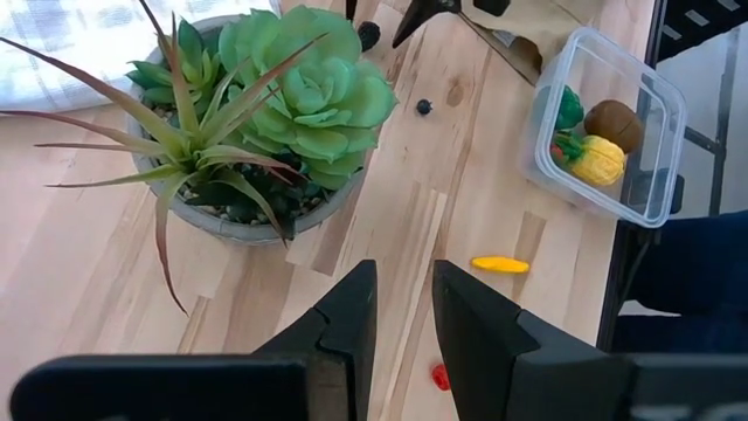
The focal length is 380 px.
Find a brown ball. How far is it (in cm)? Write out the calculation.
Location: (611, 121)
Edges: (590, 110), (643, 138)
Size in pixels = √((643 − 590)² + (138 − 110)²) = 60 px
True size ≈ 6.7 cm
Depth = focal length × true size ÷ size in pixels = 380 × 6.7 ÷ 60 = 42.4 cm
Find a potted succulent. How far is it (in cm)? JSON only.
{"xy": [258, 104], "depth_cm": 15.2}
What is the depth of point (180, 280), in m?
0.30
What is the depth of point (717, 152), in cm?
192.9
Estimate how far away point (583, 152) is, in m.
0.41
